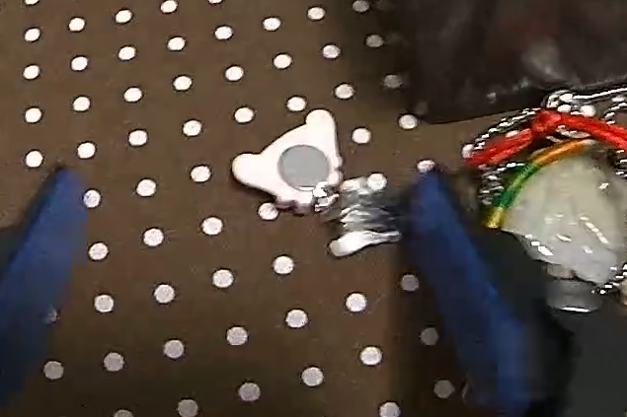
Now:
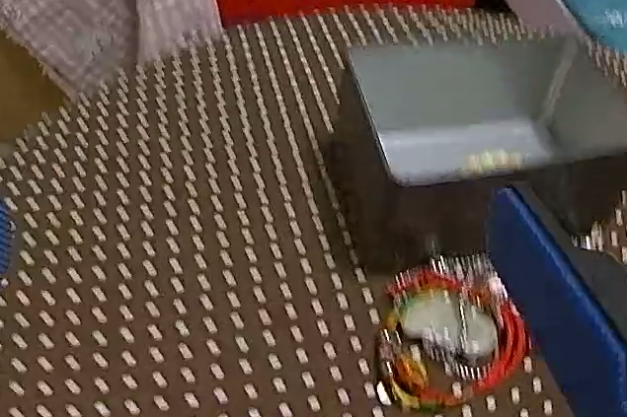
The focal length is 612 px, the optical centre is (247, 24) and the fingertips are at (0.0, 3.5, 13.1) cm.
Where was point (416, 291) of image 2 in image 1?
[525, 163]
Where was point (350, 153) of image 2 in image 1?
out of view
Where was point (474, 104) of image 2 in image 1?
out of view
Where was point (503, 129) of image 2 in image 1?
out of view
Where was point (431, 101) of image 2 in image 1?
out of view
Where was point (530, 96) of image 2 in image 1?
out of view
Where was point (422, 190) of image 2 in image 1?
out of view
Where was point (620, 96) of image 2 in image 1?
out of view
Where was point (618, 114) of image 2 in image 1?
out of view
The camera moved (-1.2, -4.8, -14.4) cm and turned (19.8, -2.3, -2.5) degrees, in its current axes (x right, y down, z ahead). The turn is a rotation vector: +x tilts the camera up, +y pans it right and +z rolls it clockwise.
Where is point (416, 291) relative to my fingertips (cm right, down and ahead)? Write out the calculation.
In image 1: (525, 163)
Lens distortion: significant, but it mostly cancels in the depth
Corrected for the turn = (525, 163) rotated by (-19.8, 2.3, 2.5) degrees = (591, 438)
Shift in x = 591 − 416 = 175 px
Pixels from centre = 591 − 247 = 344 px
Depth = (focal length × move right − pixels from centre × move ahead) / shift = (612 × (-1.2) − 344 × (-14.4)) / 175 = (-734.4 − (-4953.6)) / 175 = 4219.2 / 175 = 24.1 cm
Right of the camera ≈ 7.3 cm
Down from the camera ≈ 11.6 cm
Offset = (right, down, depth) − fingertips = (7.3, 11.6, 24.1) − (0.0, 3.5, 13.1) = (7.3, 8.1, 11.0) cm
Between the fingers? no
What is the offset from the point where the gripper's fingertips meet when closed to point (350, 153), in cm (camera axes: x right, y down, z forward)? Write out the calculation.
In image 1: out of view, so can't triangulate
Depth ≈ 29.1 cm
Right of the camera ≈ 5.0 cm
Down from the camera ≈ 6.3 cm
Offset = (right, down, depth) − fingertips = (5.0, 6.3, 29.1) − (0.0, 3.5, 13.1) = (5.0, 2.8, 16.0) cm
Between the fingers? no
